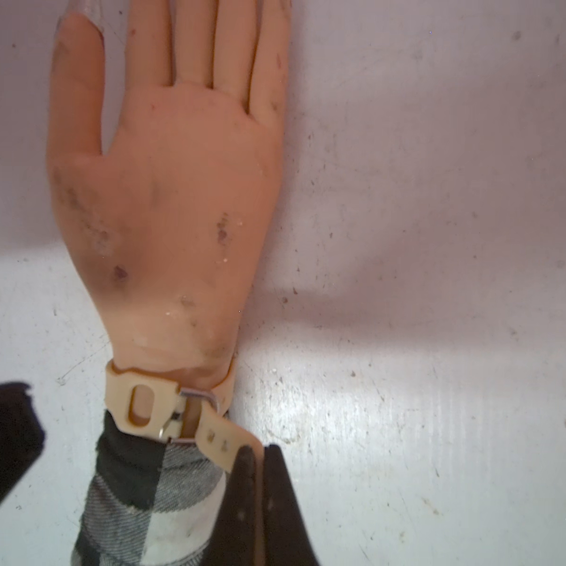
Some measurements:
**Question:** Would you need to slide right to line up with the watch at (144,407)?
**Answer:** Nope.

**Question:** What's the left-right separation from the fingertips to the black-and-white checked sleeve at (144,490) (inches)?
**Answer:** Left by 1.9 in.

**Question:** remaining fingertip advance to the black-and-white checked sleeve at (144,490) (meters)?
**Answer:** 0.012 m.

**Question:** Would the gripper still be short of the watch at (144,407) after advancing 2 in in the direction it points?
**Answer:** Nope.

